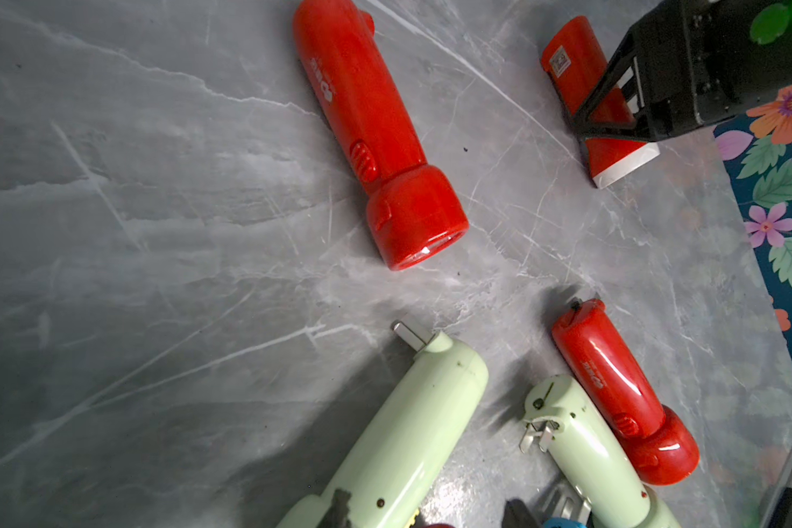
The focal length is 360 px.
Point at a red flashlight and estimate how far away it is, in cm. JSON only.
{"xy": [413, 213], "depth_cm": 16.0}
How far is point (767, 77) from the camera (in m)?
0.19
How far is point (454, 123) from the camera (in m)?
0.23
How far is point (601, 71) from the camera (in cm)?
27.5
